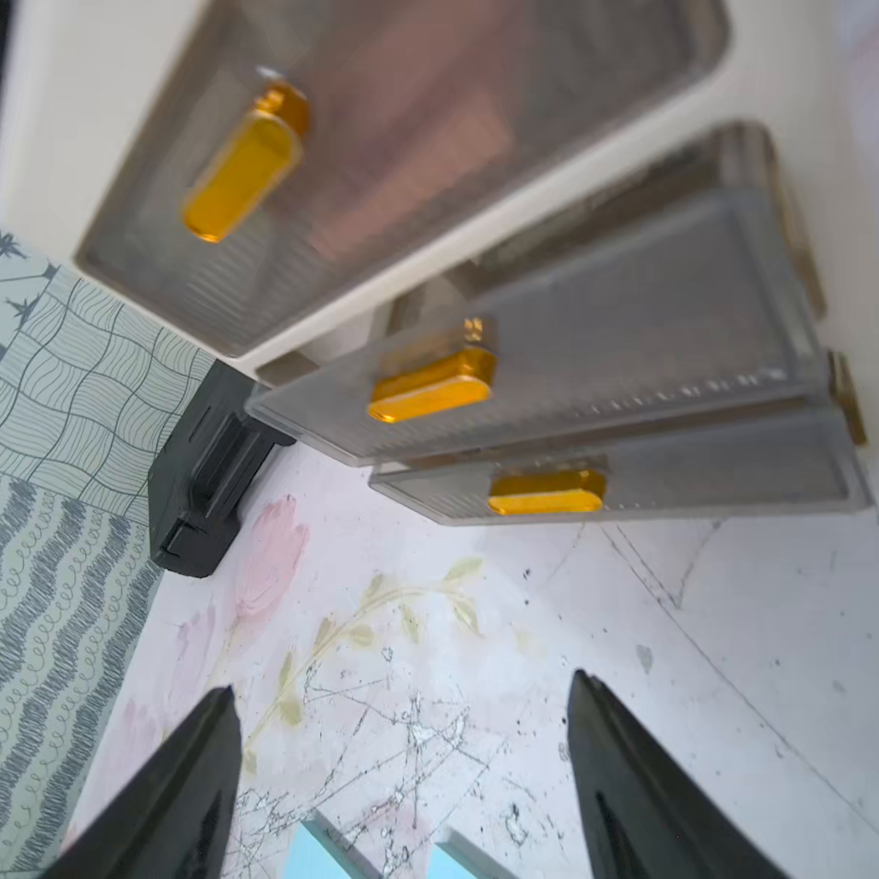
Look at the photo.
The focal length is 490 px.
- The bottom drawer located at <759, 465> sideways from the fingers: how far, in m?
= right: 0.113
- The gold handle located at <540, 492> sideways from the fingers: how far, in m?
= right: 0.053
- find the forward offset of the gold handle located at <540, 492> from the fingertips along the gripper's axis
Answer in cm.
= 9.8
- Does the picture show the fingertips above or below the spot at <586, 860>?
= above
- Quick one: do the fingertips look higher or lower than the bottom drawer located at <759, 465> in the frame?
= lower
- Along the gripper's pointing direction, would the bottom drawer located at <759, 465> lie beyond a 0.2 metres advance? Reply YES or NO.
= NO
